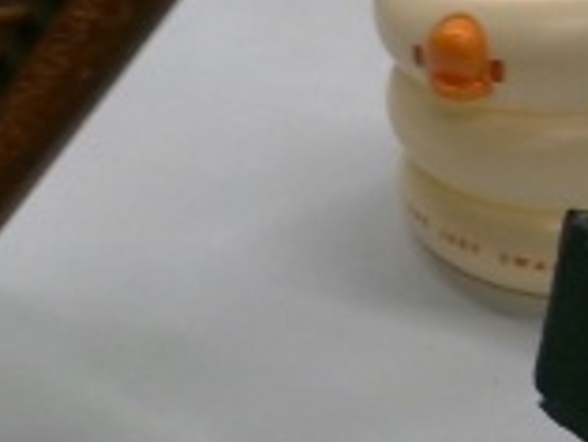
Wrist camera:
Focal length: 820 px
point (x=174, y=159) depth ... 36.9 centimeters
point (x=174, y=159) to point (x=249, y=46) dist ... 10.4 centimeters
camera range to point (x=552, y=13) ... 20.7 centimeters
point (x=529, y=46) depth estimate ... 20.8 centimeters
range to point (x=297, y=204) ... 32.5 centimeters
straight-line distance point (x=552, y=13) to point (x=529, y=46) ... 0.9 centimeters
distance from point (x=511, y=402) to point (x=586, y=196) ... 5.8 centimeters
